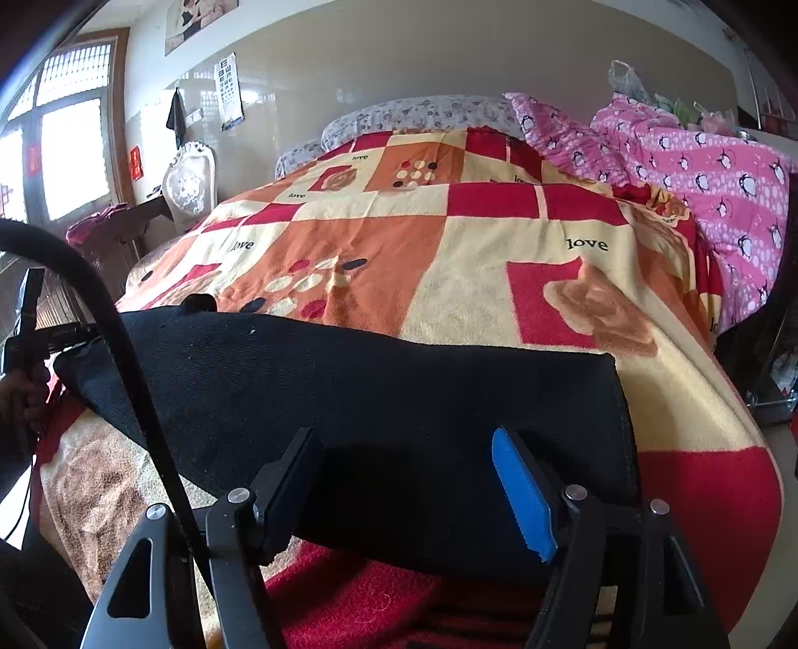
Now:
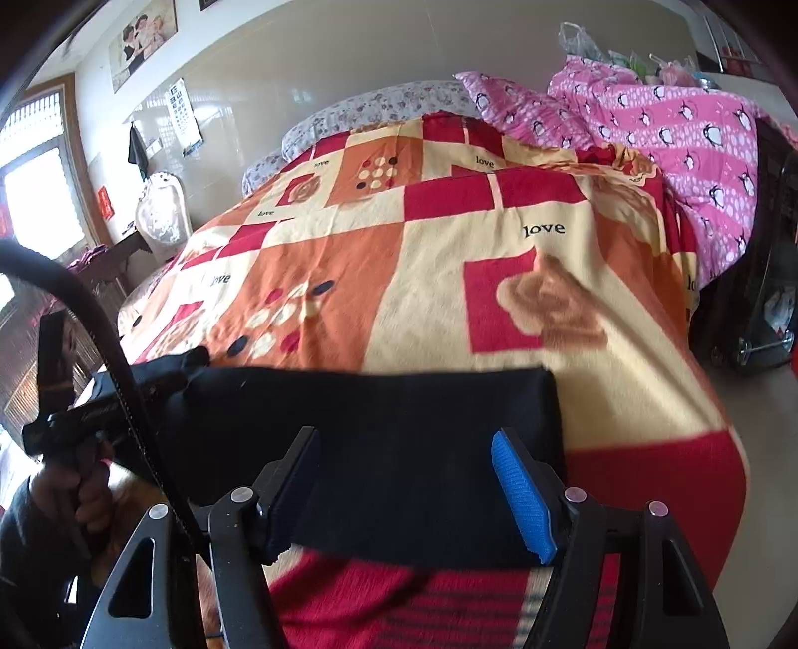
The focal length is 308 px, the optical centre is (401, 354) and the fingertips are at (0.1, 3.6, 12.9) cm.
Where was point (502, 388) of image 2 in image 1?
[568, 370]
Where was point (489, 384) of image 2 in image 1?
[551, 363]
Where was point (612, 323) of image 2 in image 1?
[662, 334]
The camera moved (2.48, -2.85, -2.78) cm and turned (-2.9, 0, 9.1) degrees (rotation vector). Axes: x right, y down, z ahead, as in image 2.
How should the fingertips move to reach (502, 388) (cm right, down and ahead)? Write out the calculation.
In image 1: (568, 370)
Lens distortion: too large to triangulate
Depth by eye ≈ 15.8 cm
Right of the camera ≈ 5.4 cm
Down from the camera ≈ 1.8 cm
Offset = (right, down, depth) - fingertips = (5.4, 1.8, 15.8) - (0.1, 3.6, 12.9) = (5.3, -1.8, 2.9) cm
If I closed now, would that point be between the fingertips? no
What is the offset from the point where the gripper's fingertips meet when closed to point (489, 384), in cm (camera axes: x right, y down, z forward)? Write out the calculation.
In image 1: (551, 363)
Lens distortion: too large to triangulate
Depth by eye ≈ 16.4 cm
Right of the camera = (x - centre x) * depth / focal length = (489 - 401) * 16.4 / 308 = 4.7 cm
Down from the camera = (y - centre y) * depth / focal length = (384 - 354) * 16.4 / 308 = 1.6 cm
Offset = (right, down, depth) - fingertips = (4.7, 1.6, 16.4) - (0.1, 3.6, 12.9) = (4.6, -2.0, 3.5) cm
If I closed now, would that point be between the fingertips? no
